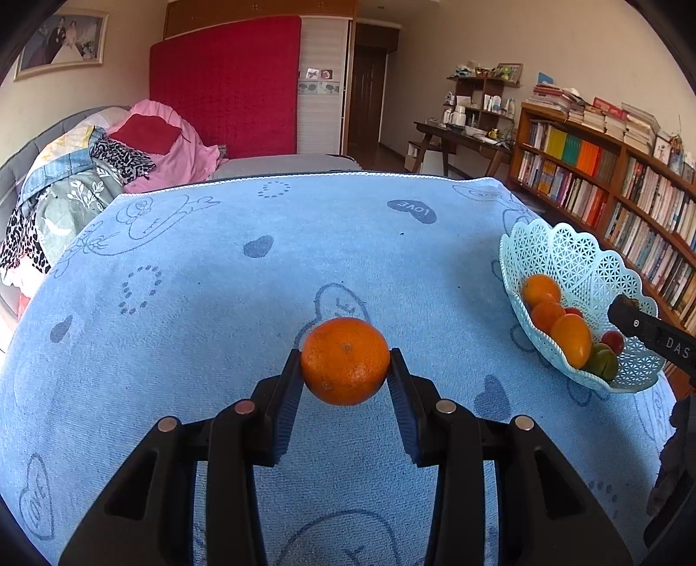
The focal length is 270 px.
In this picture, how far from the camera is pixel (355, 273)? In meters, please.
0.243 m.
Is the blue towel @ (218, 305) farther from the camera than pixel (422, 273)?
No.
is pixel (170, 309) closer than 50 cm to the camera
Yes.
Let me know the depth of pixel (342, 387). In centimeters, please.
9.9 cm.
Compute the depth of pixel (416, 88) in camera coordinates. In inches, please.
117.6 in.
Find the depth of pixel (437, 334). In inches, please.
7.7 in.
